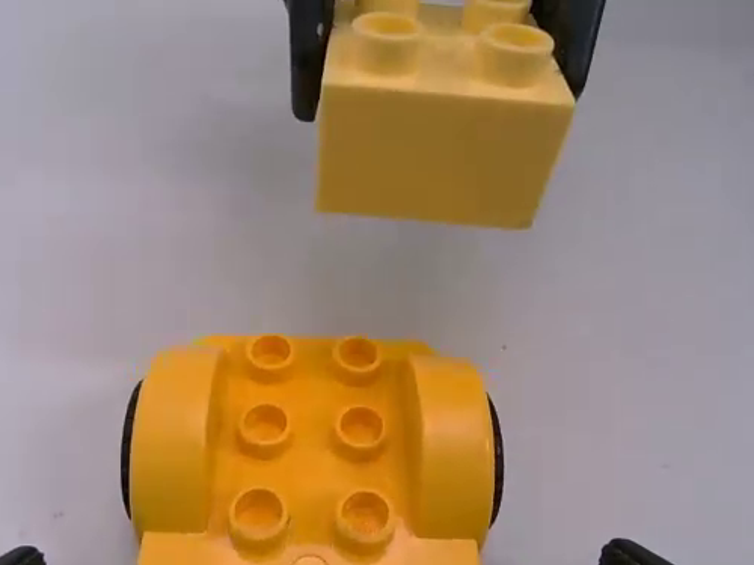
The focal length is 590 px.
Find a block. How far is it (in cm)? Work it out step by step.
Position in the image: (447, 100)
Endpoints: (322, 96), (570, 116)
Span in the image = √((570 - 322)² + (116 - 96)²) = 249 px
Physical span ≈ 3.2 cm
Depth = focal length × physical span / span in the image = 590 × 3.2 / 249 = 7.6 cm
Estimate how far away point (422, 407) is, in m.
0.094
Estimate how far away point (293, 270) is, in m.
0.163
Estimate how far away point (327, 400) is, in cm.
10.8
